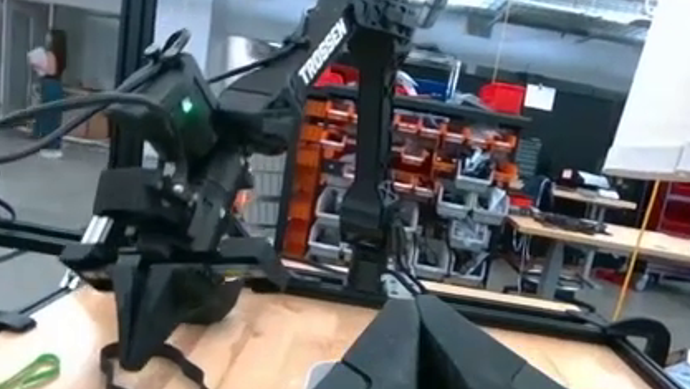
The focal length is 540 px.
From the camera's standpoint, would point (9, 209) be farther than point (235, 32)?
No

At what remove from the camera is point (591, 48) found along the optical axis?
466.6 cm

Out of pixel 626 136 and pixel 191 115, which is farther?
pixel 191 115

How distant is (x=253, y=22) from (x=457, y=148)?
3317 millimetres

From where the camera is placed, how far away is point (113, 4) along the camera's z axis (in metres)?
4.904

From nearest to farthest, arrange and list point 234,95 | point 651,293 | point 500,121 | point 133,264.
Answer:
point 133,264, point 234,95, point 500,121, point 651,293

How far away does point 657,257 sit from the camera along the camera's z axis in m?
2.240

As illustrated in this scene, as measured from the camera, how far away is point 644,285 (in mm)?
3943

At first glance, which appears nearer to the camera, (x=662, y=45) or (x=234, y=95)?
(x=662, y=45)

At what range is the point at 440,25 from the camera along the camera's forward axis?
15.623 feet

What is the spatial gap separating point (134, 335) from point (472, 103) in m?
2.133

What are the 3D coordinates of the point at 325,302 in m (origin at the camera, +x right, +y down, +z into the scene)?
(-0.028, 0.151, 0.746)

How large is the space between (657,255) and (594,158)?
5.692 feet

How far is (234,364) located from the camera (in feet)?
1.724

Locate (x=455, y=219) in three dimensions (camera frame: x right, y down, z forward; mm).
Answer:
(481, 109, 2306)

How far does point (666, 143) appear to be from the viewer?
10.73 inches

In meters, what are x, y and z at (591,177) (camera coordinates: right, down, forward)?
(1.725, -0.114, 3.696)

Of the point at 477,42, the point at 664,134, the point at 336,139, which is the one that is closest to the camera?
the point at 664,134

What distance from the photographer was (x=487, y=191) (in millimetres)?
2254

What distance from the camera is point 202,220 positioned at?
0.412 m

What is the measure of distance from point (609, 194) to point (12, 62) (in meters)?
5.091

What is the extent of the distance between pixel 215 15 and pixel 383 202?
475.6cm

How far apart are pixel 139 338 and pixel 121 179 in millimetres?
113
